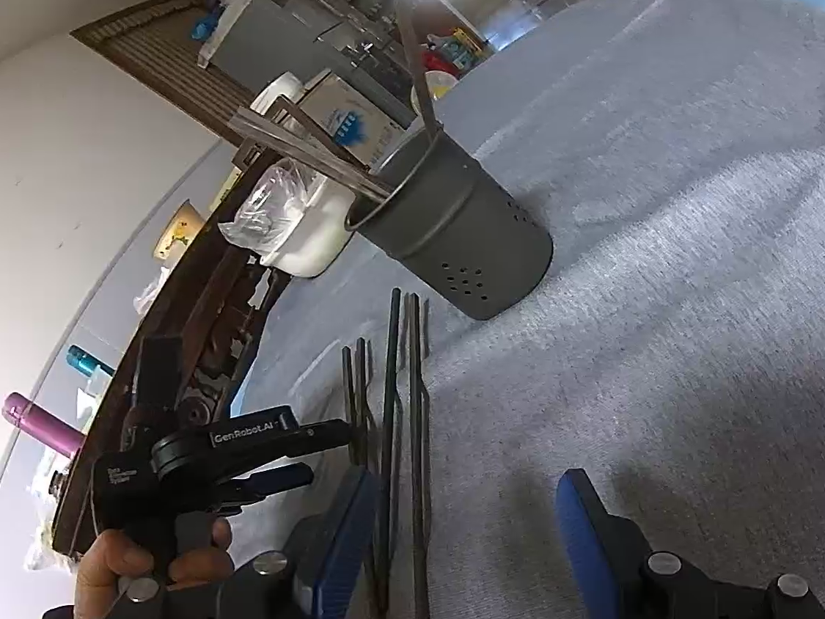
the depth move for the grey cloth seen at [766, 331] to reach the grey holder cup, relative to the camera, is farther
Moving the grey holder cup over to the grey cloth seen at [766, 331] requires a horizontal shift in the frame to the right.
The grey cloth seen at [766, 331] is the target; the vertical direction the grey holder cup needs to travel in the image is down.
